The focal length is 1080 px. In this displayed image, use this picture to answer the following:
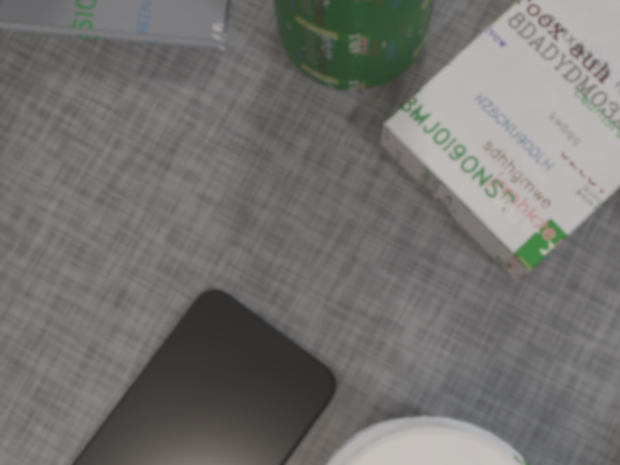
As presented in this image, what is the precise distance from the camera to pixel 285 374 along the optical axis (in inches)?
19.07

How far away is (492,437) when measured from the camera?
1.224 ft

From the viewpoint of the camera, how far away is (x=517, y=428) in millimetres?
485

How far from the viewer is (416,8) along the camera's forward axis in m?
0.434

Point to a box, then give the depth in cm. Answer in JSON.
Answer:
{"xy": [594, 70], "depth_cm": 47.3}

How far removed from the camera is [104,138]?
0.515 metres

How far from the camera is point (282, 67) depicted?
0.518 m

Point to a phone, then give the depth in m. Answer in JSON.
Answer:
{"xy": [177, 459], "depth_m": 0.480}
